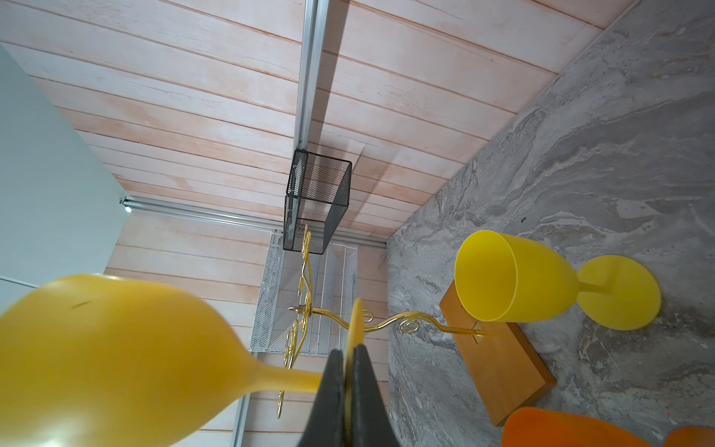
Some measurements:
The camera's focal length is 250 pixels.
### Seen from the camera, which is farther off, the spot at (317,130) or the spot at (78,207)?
The spot at (78,207)

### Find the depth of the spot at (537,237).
37.4 cm

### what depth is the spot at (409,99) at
47.8 cm

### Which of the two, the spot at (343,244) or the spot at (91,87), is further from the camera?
The spot at (343,244)

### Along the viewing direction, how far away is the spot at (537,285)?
21.4 cm

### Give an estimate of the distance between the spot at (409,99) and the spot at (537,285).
37.9 cm

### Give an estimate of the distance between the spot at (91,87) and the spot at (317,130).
47.1 cm

